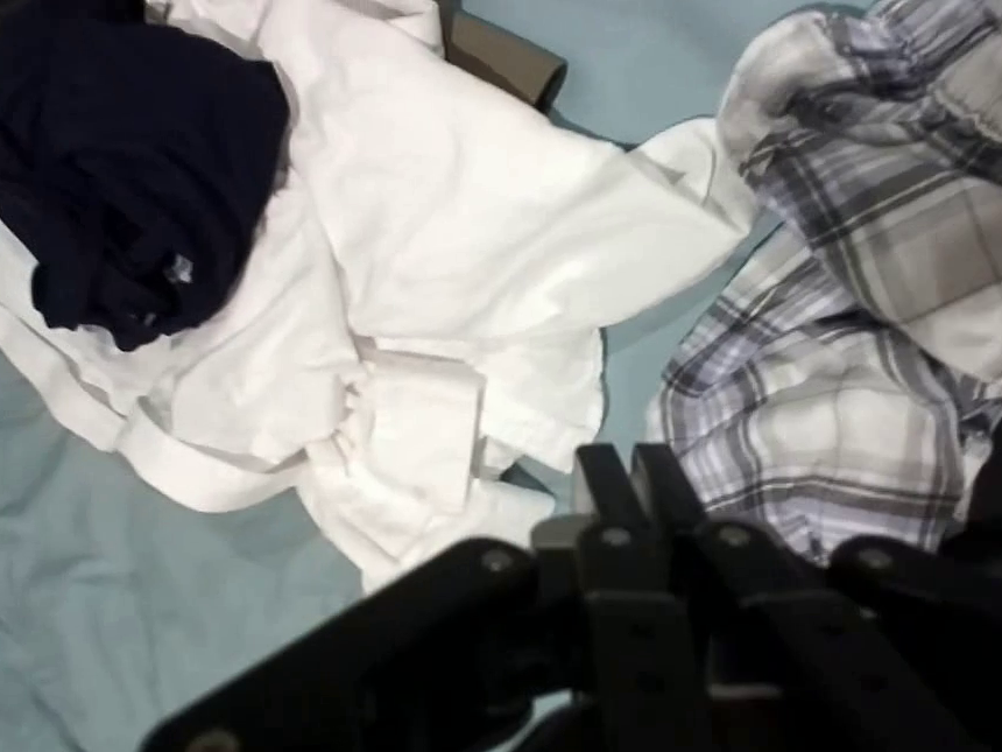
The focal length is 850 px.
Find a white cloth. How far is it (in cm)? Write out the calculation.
Position in the image: (472, 234)
Edge pixels: (145, 479), (441, 59)
Size in pixels = √((441 − 145)² + (479 − 59)²) = 514 px
Physical size ≈ 31.3 cm
Distance = focal length × physical size / size in pixels = 850 × 31.3 / 514 = 51.8 cm
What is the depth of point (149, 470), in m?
0.545
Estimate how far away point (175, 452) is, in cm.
53.4
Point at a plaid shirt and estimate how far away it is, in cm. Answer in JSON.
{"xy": [968, 275], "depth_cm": 38.4}
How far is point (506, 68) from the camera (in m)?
0.480
